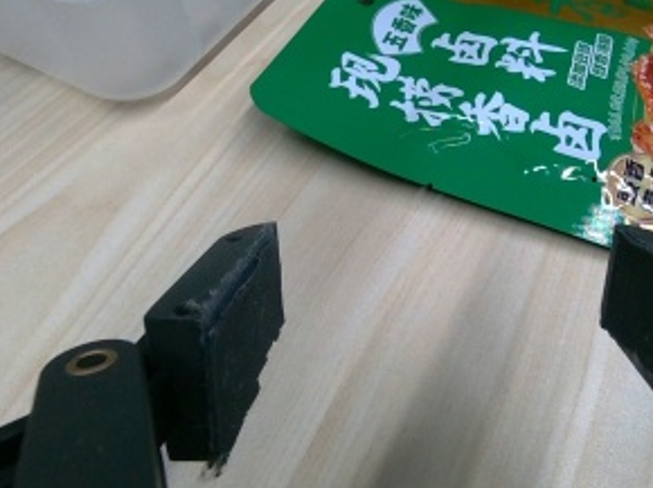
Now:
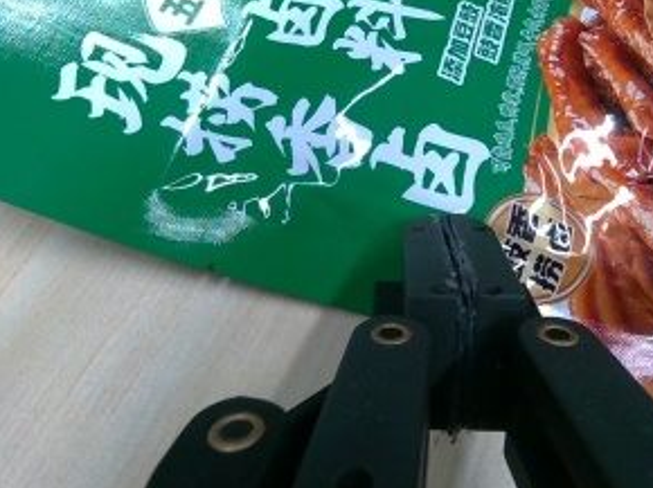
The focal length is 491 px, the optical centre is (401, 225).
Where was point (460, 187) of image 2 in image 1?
[590, 146]
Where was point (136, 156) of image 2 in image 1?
[377, 120]
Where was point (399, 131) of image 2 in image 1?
[546, 113]
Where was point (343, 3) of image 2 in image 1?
[497, 41]
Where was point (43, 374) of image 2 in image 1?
[322, 247]
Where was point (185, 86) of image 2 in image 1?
[402, 84]
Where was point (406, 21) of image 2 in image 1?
[541, 52]
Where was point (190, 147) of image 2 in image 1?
[409, 117]
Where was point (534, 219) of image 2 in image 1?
[641, 167]
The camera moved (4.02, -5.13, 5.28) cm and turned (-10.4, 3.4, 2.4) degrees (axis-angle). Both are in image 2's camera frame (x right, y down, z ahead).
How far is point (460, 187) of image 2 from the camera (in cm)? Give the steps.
Match in image 1: (590, 146)
Lens distortion: small
Corrected for the turn = (590, 146) rotated by (10.4, -3.4, -2.4) degrees = (560, 46)
Disparity in y = 46 - 187 = -141 px
Pixels from centre = 46 - 225 = -179 px
Depth = (focal length * move down - pixels from centre * move ahead) / disparity = (491 * (-5.13) - (-179) * 5.28) / (-141) = (-2518.83 - (-945.12)) / (-141) = -1573.71 / (-141) = 11.2 cm
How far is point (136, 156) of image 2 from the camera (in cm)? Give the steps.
Match in image 1: (377, 120)
Lens distortion: small
Corrected for the turn = (377, 120) rotated by (10.4, -3.4, -2.4) degrees = (339, 23)
Disparity in x = 339 - 136 = 203 px
Pixels from centre = 339 - 401 = -62 px
Depth = (focal length * move right - pixels from centre * move ahead) / disparity = (491 * 4.02 - (-62) * 5.28) / 203 = (1973.82 - (-327.36)) / 203 = 2301.18 / 203 = 11.3 cm
